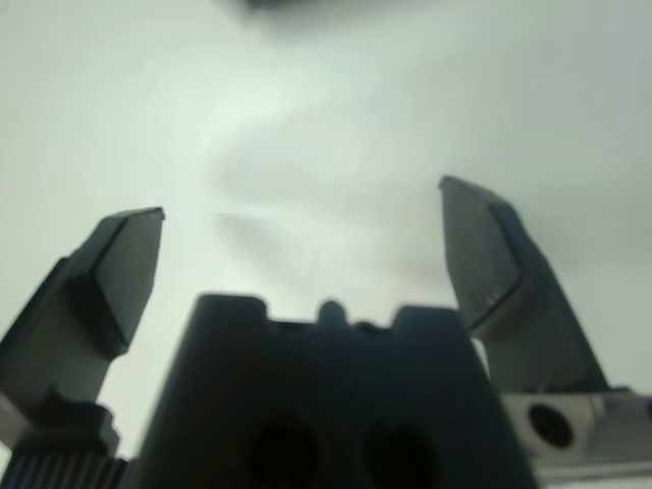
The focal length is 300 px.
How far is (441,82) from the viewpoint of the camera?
0.310ft

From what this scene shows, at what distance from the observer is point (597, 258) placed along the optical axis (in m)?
0.100

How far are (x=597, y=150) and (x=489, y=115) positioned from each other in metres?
0.034

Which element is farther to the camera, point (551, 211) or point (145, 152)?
point (145, 152)

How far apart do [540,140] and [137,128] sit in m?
0.144

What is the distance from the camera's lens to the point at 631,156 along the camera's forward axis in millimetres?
89

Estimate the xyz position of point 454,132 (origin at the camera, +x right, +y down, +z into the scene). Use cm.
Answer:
(4.8, -3.7, 9.8)

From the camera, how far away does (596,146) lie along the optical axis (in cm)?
9.1

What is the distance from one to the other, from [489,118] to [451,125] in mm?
11

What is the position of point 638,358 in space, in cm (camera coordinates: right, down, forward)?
(12.2, 4.1, 10.6)

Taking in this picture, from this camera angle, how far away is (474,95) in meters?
0.094

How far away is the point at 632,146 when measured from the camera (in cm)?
8.8

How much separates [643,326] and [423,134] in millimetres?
104

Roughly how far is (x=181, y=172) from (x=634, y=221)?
0.161 m

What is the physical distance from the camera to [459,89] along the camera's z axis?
0.308ft

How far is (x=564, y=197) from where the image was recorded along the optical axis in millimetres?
97

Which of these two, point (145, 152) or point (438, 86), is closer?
point (438, 86)

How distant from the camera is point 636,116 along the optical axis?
0.282 ft

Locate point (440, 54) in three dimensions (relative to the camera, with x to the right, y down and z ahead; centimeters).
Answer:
(4.1, -5.9, 9.2)

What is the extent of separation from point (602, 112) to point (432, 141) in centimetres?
4.9
